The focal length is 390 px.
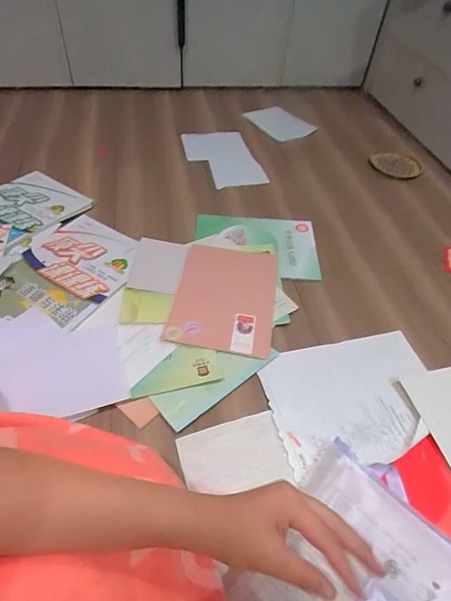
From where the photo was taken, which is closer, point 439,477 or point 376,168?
point 439,477

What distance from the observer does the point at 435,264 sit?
83.2 cm

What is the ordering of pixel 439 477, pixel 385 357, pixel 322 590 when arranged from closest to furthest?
pixel 322 590 < pixel 439 477 < pixel 385 357

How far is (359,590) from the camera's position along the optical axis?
0.286 m

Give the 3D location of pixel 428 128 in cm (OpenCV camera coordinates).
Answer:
(61.6, -52.3, 117.6)

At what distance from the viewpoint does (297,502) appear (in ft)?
1.013

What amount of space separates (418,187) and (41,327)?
1019 mm

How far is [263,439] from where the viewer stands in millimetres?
554

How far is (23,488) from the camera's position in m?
0.295

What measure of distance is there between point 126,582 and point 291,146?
1.125m

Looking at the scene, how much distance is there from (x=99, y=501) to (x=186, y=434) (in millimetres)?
258

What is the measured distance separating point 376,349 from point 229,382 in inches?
10.45

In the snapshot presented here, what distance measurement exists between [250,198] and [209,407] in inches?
31.50

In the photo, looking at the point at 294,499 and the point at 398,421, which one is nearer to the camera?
the point at 294,499

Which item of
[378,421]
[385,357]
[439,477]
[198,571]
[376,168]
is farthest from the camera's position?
[376,168]

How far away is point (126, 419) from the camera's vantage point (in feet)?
1.836

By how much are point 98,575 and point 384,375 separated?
1.620 ft

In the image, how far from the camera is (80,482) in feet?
1.005

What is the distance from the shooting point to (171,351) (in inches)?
24.94

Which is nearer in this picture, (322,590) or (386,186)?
(322,590)

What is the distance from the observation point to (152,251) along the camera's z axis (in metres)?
0.768

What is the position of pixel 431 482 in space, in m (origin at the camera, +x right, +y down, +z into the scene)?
(0.279, 0.247, 0.525)

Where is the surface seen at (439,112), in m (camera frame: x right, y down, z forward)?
(0.601, -0.528, 1.090)
